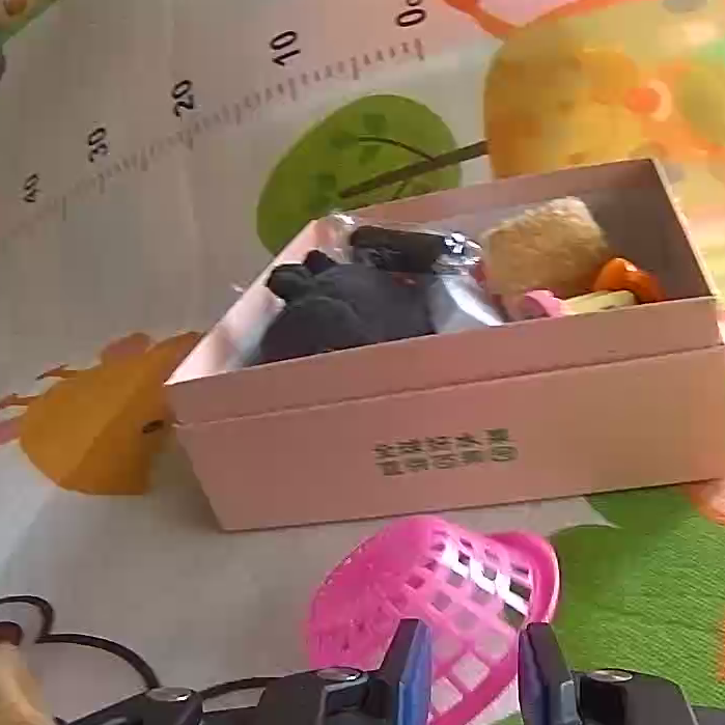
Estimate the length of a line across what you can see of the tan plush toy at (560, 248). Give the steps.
Actual size ≈ 6.0 cm
Endpoints: (486, 272), (604, 235)
Apparent size = √((604 − 486)² + (272 − 235)²) = 124 px
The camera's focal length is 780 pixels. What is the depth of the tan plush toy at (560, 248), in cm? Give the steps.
Depth = focal length × actual size ÷ apparent size = 780 × 6.0 ÷ 124 = 37.7 cm
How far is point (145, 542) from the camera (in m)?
0.315
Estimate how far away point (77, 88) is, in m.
0.614
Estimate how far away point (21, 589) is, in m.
0.306
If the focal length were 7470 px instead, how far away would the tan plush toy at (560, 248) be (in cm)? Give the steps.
Depth = focal length × actual size ÷ apparent size = 7470 × 6.0 ÷ 124 = 361.5 cm
